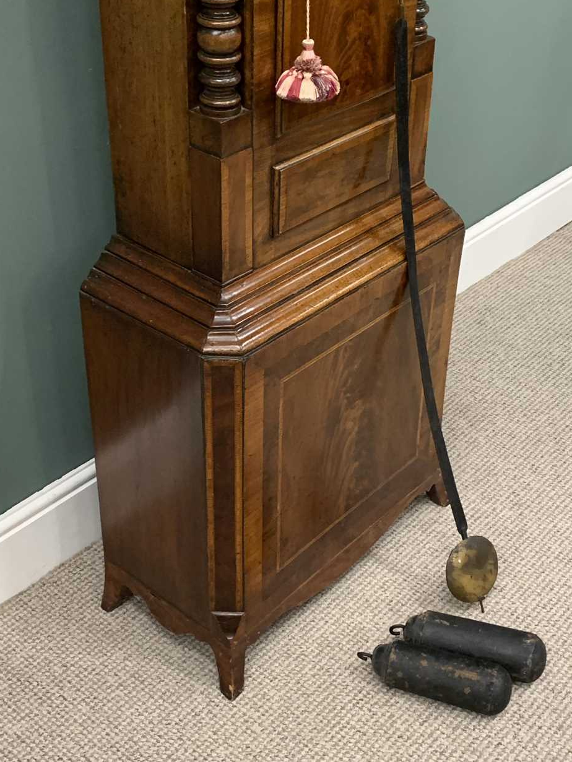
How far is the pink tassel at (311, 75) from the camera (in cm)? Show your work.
Edges: (275, 85), (340, 85)
Physical size ≈ 7.1 cm
Size in the image = 340 − 275 = 65 px
Focal length ≈ 1030 px
Distance from the camera = focal length × physical size / size in the image = 1030 × 7.1 / 65 = 112.5 cm
